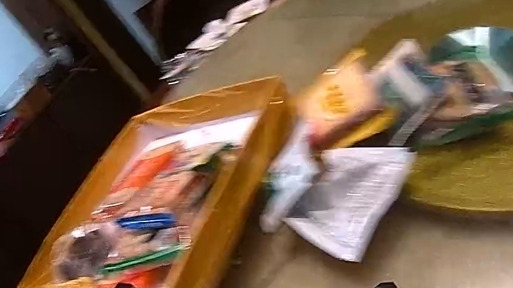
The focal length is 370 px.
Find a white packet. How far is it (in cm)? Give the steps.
Location: (342, 207)
Edge pixels: (318, 247), (375, 147)
Size in the image = √((375 − 318)² + (247 − 147)²) = 115 px
True size ≈ 7.9 cm
Distance = focal length × true size / size in the image = 370 × 7.9 / 115 = 25.4 cm
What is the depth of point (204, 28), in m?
1.70
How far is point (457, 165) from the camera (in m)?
0.23
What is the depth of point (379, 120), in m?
0.26
